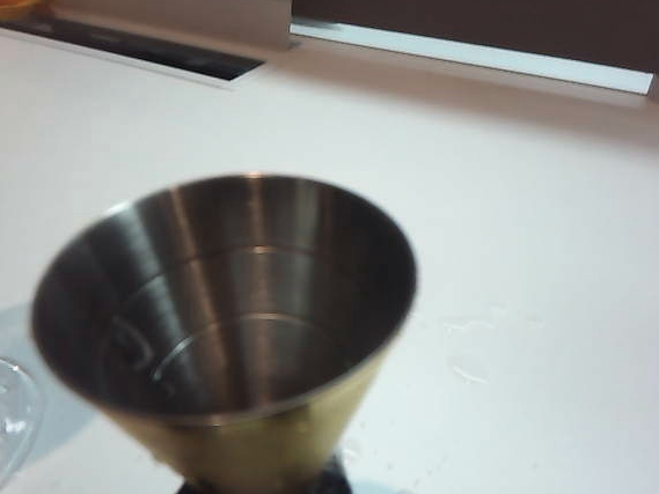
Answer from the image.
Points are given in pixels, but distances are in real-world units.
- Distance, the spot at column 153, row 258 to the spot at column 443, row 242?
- 8.2 in
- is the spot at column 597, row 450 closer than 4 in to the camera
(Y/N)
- N
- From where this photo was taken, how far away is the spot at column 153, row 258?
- 2.8 in
